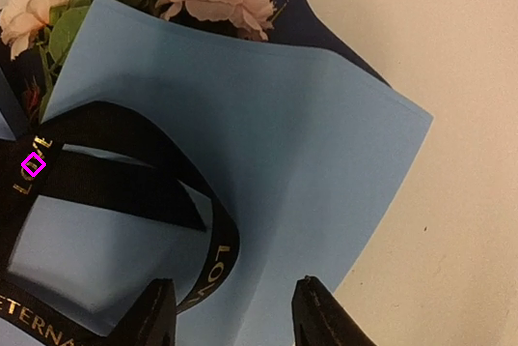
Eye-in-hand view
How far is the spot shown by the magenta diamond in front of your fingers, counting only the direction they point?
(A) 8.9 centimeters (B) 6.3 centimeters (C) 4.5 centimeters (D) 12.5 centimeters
(B)
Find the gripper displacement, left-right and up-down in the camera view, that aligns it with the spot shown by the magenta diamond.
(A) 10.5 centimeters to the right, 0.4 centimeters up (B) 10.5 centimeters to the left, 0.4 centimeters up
(B)
